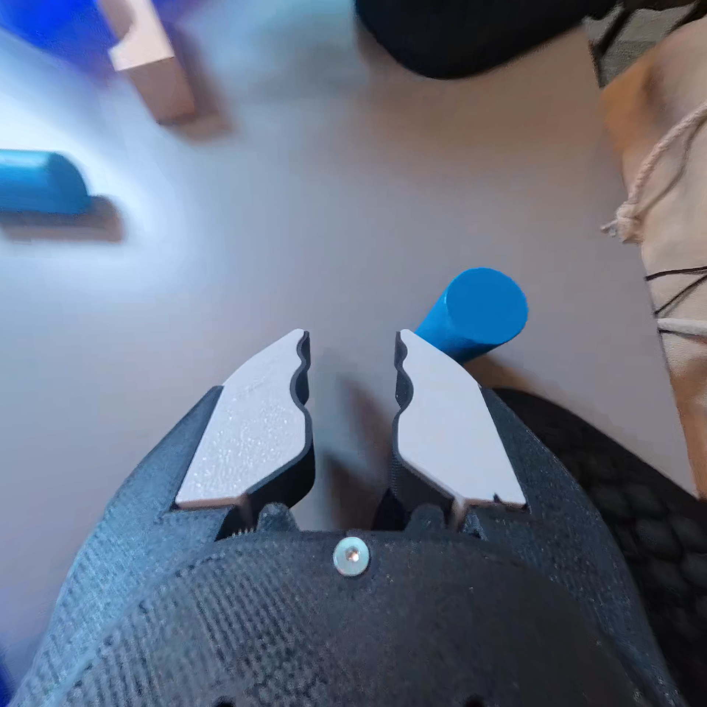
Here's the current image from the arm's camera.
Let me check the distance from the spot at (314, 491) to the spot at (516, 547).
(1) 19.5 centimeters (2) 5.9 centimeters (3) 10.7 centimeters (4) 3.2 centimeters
3
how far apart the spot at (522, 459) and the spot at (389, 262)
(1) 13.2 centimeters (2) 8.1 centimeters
1
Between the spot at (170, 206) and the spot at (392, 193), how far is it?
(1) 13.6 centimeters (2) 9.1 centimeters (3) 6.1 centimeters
1
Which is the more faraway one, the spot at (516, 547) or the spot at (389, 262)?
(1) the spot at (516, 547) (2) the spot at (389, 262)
2
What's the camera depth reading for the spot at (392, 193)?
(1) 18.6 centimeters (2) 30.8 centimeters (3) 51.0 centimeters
1
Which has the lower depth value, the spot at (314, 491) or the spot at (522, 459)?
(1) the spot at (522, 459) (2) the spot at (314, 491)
1
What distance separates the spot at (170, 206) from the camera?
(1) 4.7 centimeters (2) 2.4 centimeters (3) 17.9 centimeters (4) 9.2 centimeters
3
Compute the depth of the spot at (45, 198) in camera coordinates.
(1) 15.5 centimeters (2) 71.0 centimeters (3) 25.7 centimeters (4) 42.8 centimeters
1
